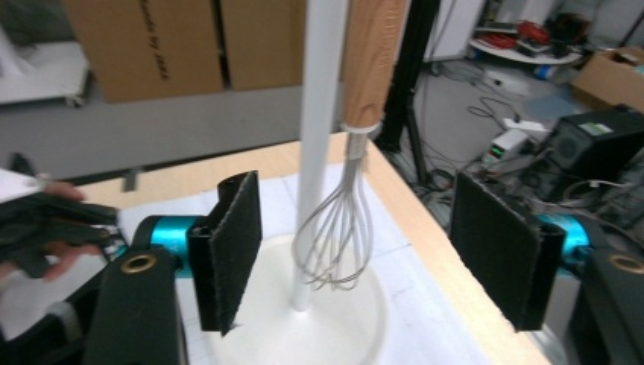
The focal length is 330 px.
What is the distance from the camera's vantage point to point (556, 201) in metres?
1.420

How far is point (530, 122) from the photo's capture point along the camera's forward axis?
1.808m

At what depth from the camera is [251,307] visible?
0.380m

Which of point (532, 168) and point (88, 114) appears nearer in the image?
point (532, 168)

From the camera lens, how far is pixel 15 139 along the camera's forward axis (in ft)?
4.898

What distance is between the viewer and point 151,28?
60.20 inches

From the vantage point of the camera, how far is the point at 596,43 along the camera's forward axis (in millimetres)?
2342

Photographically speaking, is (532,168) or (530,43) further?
(530,43)

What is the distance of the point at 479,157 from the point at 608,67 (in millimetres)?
1062

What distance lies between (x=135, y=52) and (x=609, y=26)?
299.7cm

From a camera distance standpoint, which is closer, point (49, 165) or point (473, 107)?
point (49, 165)

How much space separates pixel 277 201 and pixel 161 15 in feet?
4.719

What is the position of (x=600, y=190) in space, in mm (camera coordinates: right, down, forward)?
(1183, 32, 1381)

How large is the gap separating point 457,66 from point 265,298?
7.854 feet

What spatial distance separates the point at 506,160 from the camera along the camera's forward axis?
4.956 ft

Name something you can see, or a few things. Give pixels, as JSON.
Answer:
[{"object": "whisk", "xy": [350, 221]}]

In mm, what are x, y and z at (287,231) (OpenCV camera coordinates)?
(-47, 69, 472)

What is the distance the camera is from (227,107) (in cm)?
176.2
